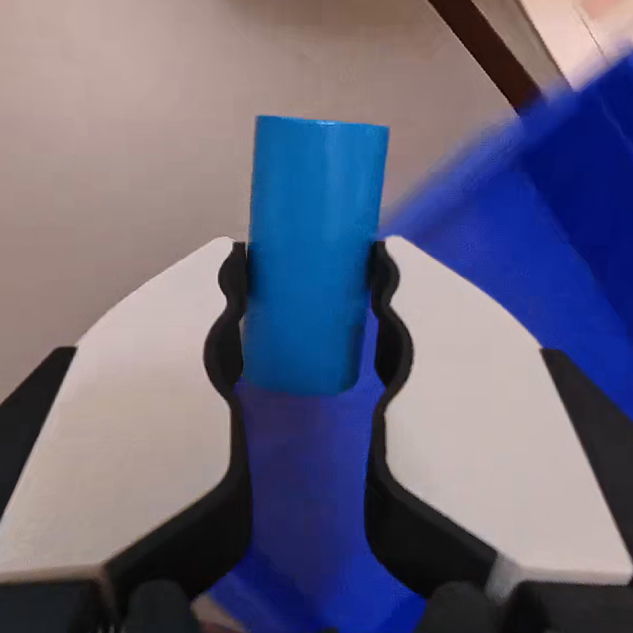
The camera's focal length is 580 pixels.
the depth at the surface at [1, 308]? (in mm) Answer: 284 millimetres.
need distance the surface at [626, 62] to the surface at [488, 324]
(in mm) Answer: 205 millimetres.
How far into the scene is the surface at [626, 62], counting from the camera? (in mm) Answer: 241 millimetres.
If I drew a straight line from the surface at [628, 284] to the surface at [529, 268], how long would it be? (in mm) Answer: 57 millimetres.
